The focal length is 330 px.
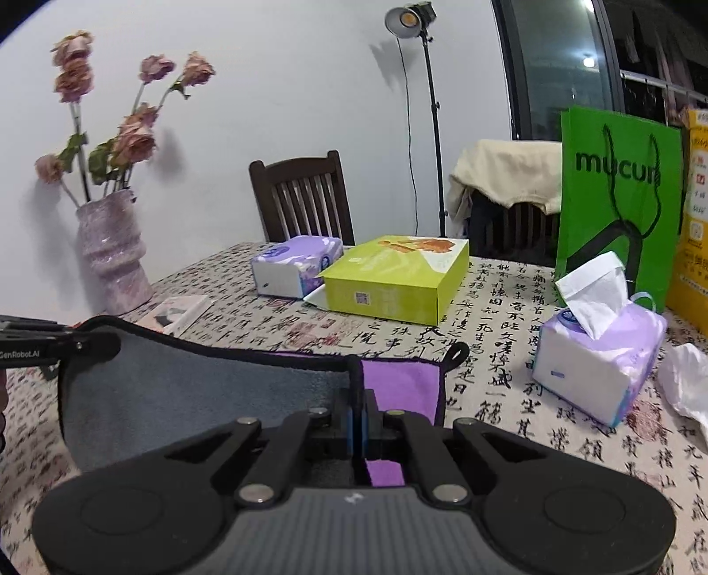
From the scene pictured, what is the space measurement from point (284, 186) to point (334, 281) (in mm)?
710

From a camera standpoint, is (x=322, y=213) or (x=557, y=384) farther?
(x=322, y=213)

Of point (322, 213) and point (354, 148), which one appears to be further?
point (354, 148)

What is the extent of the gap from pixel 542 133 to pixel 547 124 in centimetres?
6.9

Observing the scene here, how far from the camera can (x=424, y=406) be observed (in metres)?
0.264

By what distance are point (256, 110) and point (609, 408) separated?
110.3 centimetres

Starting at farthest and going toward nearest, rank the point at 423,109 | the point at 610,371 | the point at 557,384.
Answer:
the point at 423,109 > the point at 557,384 > the point at 610,371

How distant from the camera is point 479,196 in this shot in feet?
3.696

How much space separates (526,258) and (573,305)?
1.042 m

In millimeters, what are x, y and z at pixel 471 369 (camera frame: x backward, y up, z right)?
(-307, -50, 113)

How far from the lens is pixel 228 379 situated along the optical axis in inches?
6.87

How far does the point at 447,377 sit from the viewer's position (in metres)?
0.303

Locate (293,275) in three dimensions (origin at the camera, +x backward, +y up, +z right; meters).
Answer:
(-0.476, 0.064, -0.092)

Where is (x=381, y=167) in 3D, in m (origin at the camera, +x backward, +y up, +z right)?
(-1.457, 0.722, 0.121)

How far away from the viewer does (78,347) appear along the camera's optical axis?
16.7cm

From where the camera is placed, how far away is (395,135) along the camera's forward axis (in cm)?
151.8

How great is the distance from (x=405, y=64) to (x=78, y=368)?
1818mm

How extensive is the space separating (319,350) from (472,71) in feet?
5.740

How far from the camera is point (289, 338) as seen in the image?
1.310 ft

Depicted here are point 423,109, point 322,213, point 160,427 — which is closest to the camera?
point 160,427

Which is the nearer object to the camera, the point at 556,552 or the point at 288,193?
the point at 556,552

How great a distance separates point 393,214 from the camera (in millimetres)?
1589

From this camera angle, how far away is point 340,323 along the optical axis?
41.9 centimetres
